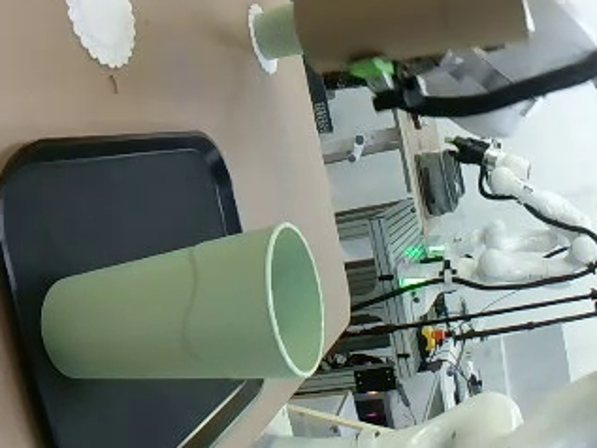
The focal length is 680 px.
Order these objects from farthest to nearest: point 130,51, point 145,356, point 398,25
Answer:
1. point 130,51
2. point 398,25
3. point 145,356

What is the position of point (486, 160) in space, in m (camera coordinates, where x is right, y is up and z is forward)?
(0.655, 0.221, 2.312)

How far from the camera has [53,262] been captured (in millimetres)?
415

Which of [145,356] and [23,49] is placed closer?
[145,356]

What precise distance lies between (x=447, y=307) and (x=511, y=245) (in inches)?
12.90

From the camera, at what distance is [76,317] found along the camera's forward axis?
0.38 m

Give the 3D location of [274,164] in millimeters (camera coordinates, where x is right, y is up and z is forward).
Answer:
(-31, 75, 863)

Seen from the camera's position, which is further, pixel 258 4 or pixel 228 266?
pixel 258 4

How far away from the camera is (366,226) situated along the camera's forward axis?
96.49 inches

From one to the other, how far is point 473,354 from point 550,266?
0.73m

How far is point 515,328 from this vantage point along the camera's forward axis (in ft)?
8.18

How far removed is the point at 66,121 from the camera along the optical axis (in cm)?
45.7

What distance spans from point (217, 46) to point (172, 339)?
0.46 m

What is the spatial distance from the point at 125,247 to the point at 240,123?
1.014 feet

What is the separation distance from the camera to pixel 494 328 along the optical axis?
2.52 m

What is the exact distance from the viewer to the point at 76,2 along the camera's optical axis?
48.0cm

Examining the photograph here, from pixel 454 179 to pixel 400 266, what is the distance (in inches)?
14.58

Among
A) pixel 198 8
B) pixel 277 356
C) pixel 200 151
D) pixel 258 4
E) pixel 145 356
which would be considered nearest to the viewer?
pixel 277 356

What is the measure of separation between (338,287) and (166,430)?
1.834ft

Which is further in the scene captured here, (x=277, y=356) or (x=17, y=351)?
(x=17, y=351)

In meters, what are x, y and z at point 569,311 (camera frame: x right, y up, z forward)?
(1.122, -0.363, 2.666)

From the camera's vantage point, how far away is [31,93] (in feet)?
1.38

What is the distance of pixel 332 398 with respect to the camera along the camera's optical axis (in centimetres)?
227.0
